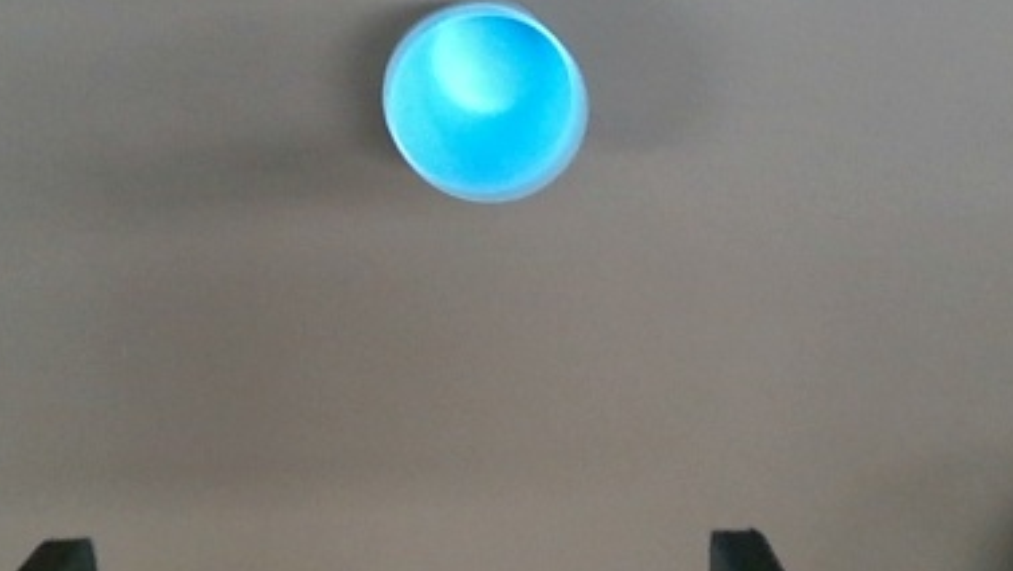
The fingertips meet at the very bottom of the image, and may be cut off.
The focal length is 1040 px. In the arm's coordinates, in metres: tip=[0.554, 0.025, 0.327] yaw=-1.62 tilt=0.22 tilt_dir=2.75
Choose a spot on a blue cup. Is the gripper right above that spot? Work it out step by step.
Blue cup: at (486, 108)
Going straight down, the gripper lands at: (498, 82)
Gap right in the image ≈ -0.005 m
Gap up in the image ≈ -0.011 m
Image right, in the arm's axes = (cos(yaw), sin(yaw)) = (cos(-1.62), sin(-1.62)) = (-0.049, -0.999)
Image up, in the arm's axes = (-sin(yaw), cos(yaw)) = (0.999, -0.049)
Move = gap right · image right + gap up · image up = -0.005 · (-0.049, -0.999) + (-0.011) · (0.999, -0.049) = (-0.011, 0.006) m
Goal = tip + move = (0.554, 0.025) + (-0.011, 0.006) = (0.543, 0.031) m
Length of the move = √((-0.011)² + 0.006²) = 0.013 m
Lined up (within 0.02 m)? 0.013 < 0.02, so yes
